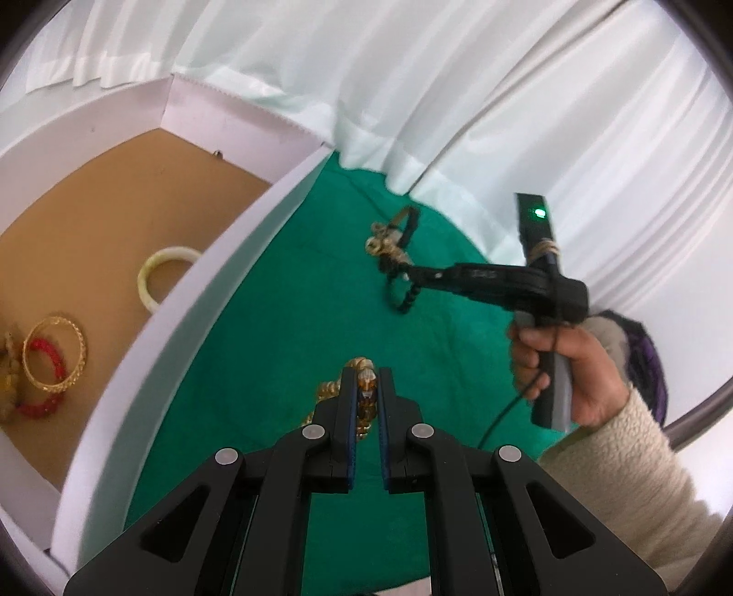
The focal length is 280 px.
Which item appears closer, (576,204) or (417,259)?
(417,259)

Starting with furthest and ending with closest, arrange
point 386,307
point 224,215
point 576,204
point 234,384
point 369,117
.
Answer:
1. point 576,204
2. point 369,117
3. point 386,307
4. point 224,215
5. point 234,384

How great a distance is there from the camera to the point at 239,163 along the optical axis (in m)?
0.342

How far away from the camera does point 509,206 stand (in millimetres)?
595

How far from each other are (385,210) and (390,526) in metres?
0.494

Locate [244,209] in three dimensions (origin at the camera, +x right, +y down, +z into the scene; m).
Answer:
(-0.148, -0.113, 0.318)

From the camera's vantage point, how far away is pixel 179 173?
0.946ft

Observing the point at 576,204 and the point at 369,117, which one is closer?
the point at 369,117

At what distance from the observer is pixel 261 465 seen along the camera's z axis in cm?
6.1

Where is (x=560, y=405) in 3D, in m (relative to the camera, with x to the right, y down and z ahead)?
(0.170, 0.090, 0.185)

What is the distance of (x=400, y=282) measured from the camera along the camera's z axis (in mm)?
413

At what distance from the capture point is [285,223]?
34.8 centimetres

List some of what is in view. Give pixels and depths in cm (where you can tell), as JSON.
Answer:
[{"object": "box", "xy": [193, 330]}, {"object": "cloth", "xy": [284, 294], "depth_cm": 29.3}, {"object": "chain", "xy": [364, 404]}]

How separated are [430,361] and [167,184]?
0.412m

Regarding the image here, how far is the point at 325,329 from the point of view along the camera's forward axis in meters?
0.297

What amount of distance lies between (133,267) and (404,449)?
277mm

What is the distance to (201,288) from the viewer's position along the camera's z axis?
0.471ft

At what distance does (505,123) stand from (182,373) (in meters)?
0.680
